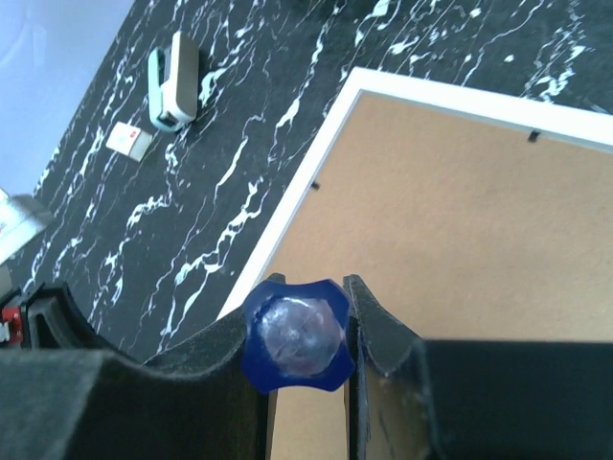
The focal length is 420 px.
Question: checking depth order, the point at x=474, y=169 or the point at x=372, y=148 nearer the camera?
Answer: point at x=474, y=169

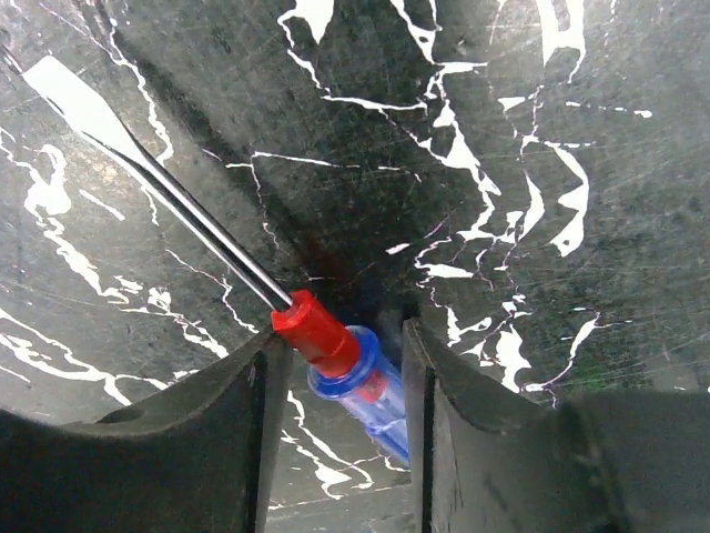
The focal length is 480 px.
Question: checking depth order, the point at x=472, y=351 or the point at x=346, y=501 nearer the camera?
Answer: point at x=472, y=351

